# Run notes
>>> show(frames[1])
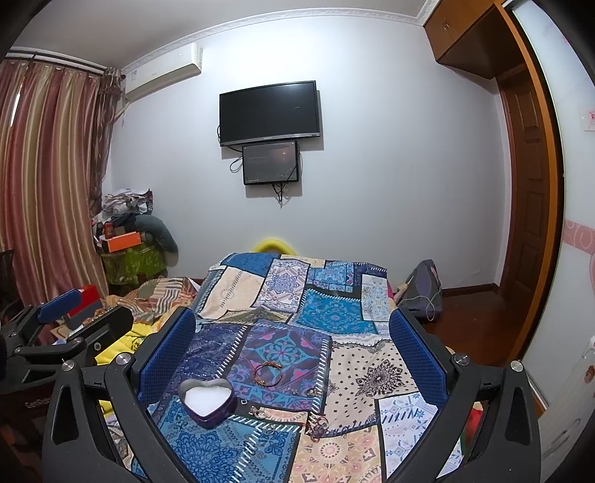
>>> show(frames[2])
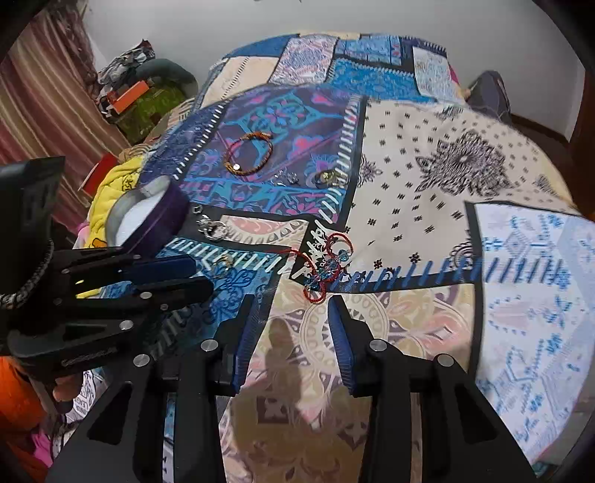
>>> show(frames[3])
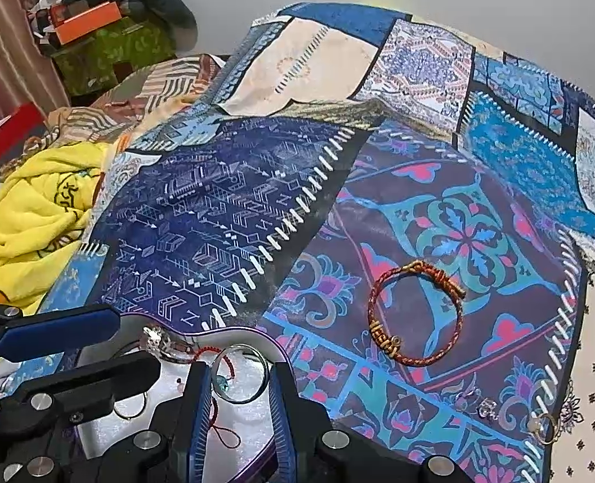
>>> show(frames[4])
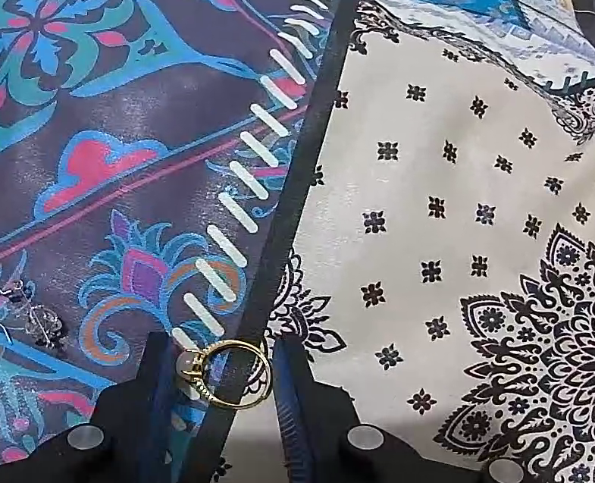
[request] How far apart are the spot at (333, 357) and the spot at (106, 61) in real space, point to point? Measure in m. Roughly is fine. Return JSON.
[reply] {"answer_m": 0.1}
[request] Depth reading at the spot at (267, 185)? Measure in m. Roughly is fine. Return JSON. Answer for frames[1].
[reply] {"answer_m": 1.6}
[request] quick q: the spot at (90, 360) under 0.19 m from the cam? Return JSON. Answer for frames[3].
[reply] {"answer": true}
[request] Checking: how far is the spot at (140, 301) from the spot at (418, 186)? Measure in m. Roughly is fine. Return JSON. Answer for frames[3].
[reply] {"answer_m": 0.2}
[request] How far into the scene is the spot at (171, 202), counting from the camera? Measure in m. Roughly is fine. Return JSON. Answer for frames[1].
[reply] {"answer_m": 1.8}
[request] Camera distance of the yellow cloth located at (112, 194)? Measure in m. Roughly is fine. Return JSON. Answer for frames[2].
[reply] {"answer_m": 0.5}
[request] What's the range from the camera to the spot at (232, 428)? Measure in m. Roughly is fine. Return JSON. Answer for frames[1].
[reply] {"answer_m": 0.3}
